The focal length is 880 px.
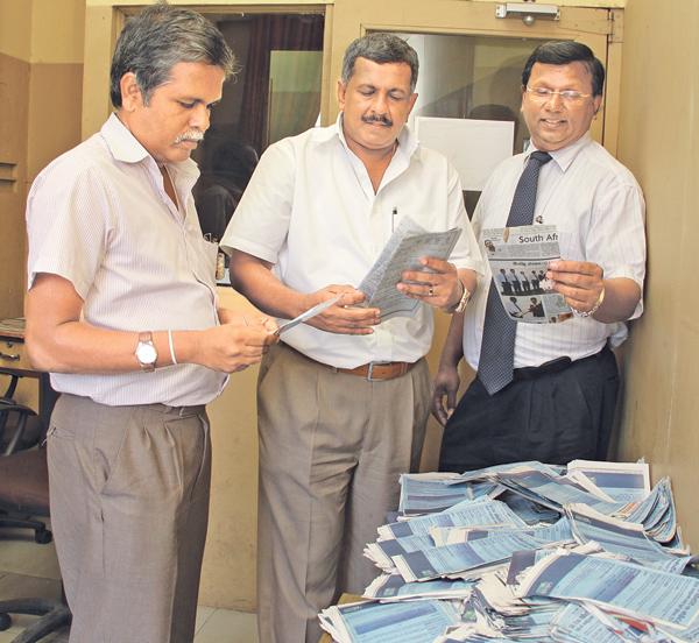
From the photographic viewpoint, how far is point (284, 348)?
2.27 meters

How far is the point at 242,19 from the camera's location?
3.47 meters

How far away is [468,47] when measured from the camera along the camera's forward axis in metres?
3.23

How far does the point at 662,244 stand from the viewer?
2045mm

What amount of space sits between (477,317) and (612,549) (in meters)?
0.93

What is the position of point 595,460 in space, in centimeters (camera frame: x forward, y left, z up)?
(231, -65, -37)

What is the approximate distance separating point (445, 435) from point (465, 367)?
635 millimetres

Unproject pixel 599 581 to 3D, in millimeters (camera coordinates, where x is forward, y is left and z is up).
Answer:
(1395, -397, -414)

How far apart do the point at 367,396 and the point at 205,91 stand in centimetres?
86

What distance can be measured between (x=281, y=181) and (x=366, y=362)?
508 mm

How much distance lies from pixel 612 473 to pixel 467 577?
2.06 feet

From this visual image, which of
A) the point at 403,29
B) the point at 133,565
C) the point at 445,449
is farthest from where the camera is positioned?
the point at 403,29

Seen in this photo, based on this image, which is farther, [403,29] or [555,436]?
[403,29]

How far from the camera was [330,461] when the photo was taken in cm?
223

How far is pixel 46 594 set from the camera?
335 cm

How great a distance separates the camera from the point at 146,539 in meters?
1.76

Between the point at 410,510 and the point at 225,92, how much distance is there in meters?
2.25

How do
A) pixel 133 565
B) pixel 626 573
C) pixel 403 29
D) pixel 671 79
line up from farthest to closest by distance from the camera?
pixel 403 29 > pixel 671 79 > pixel 133 565 > pixel 626 573

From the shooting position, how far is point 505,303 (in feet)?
6.38

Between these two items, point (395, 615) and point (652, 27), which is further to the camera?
point (652, 27)

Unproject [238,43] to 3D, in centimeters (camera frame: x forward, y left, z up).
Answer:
(352, 45, 111)

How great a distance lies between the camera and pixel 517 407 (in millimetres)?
2301
